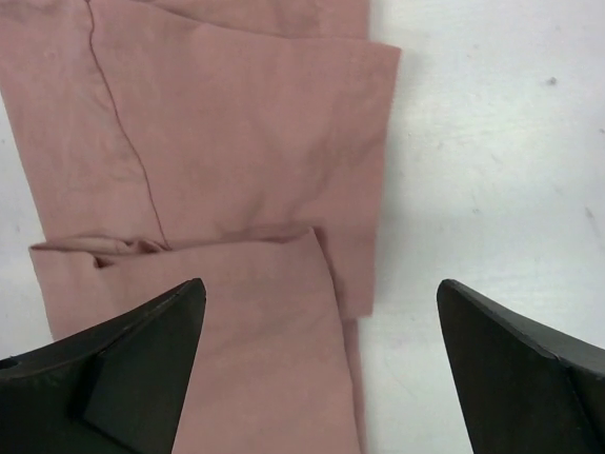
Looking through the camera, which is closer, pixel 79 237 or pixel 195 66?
pixel 195 66

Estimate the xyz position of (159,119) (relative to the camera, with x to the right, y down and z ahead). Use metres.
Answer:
(-0.095, -0.072, 0.283)

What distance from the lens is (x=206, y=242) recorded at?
28.7 cm

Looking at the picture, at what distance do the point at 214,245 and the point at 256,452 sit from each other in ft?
0.473

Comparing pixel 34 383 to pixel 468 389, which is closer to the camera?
pixel 34 383

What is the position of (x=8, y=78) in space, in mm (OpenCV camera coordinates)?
(-205, -103, 300)

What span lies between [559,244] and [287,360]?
187 mm

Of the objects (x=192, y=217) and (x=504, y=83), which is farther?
(x=192, y=217)

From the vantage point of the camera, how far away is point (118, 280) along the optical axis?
0.294 m

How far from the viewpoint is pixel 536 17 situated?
23.1cm

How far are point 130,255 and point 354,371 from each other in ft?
0.578

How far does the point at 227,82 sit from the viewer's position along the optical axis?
0.271m

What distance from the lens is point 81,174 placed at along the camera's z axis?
301 mm

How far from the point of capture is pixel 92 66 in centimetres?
28.7

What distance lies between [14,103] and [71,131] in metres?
0.047

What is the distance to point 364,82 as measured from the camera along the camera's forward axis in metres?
0.250

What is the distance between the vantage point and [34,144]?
0.305 metres

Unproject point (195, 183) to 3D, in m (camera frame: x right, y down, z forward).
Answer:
(-0.072, -0.029, 0.285)

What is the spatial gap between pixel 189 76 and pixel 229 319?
0.528ft

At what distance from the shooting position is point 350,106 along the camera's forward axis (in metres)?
0.255

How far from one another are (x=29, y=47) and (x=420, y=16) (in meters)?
0.260

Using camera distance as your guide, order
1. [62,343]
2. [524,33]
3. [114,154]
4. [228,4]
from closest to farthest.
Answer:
[62,343], [524,33], [228,4], [114,154]

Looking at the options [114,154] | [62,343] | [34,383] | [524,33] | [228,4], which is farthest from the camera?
[114,154]
